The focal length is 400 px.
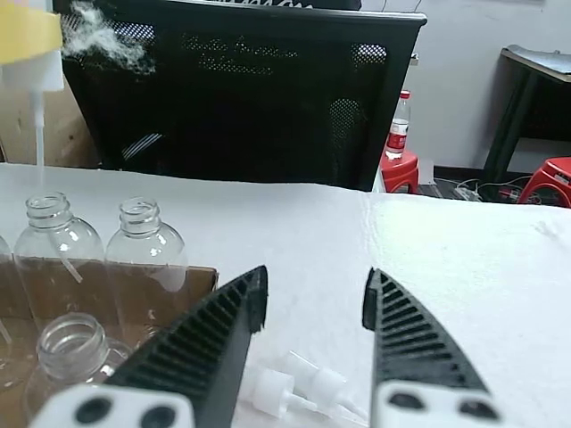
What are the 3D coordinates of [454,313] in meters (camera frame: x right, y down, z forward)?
(0.132, 0.081, 0.331)

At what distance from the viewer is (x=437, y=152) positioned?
87.06 inches

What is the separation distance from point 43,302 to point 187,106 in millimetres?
412

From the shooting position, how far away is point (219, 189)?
47.7 centimetres

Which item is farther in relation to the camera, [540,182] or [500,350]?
[540,182]

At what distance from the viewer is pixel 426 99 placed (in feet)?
6.760

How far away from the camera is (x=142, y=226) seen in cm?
21.8

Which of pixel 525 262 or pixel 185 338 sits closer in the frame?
pixel 185 338

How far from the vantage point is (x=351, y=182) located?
66.6cm

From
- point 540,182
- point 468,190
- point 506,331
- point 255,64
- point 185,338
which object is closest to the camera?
point 185,338

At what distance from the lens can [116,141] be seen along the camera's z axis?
26.03 inches

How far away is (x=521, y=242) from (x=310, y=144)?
32.1 cm

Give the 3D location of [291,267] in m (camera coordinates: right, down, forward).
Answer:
(-0.002, 0.049, 0.367)

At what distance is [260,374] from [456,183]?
2.192m

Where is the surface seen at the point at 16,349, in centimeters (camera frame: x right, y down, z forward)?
(-17.9, 8.7, 26.0)

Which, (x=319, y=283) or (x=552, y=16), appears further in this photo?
(x=552, y=16)

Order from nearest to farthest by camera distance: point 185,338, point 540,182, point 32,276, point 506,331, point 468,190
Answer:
point 185,338
point 32,276
point 506,331
point 540,182
point 468,190

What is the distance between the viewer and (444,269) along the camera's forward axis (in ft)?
1.242

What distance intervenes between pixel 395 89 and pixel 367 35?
0.278 ft

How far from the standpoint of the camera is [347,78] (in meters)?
0.535

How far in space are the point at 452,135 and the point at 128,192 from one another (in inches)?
79.79

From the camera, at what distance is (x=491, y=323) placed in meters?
0.324

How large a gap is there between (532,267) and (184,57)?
480 mm
